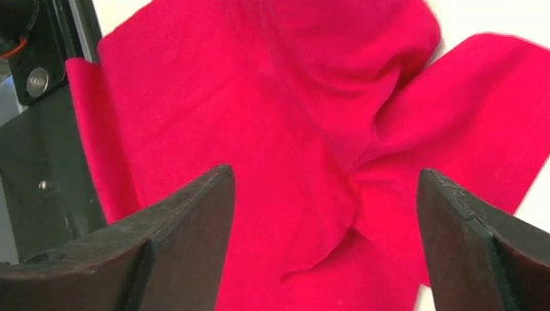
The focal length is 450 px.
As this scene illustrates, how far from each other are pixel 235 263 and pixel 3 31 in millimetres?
340

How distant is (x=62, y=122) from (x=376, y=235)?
0.337 meters

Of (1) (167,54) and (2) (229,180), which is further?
(1) (167,54)

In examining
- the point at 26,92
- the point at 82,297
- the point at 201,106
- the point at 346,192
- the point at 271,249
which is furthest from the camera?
the point at 26,92

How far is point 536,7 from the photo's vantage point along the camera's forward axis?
28.7 centimetres

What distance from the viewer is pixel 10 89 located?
0.516 meters

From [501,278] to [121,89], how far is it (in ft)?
1.382

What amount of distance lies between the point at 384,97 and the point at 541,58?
0.381 ft

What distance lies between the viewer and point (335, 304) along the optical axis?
334mm

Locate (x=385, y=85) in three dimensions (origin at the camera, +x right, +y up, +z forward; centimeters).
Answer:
(7.2, 4.5, 28.0)

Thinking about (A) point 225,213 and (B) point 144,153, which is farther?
(B) point 144,153

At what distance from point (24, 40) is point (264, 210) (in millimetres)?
331

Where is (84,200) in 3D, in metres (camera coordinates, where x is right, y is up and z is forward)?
(-0.179, -0.041, 0.451)

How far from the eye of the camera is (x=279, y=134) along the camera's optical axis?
1.205 ft

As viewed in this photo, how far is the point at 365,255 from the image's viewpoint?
32.6 centimetres

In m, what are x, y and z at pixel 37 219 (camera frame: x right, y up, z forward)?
(-0.234, -0.062, 0.479)

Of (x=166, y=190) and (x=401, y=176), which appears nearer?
(x=401, y=176)

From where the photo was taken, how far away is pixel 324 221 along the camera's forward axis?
0.333 m

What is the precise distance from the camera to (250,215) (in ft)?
1.226

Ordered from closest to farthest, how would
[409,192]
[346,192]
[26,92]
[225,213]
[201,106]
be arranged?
[225,213], [409,192], [346,192], [201,106], [26,92]

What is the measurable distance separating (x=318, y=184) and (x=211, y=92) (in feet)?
0.436

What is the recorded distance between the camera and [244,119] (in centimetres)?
38.3

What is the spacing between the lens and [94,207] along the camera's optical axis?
0.445 metres
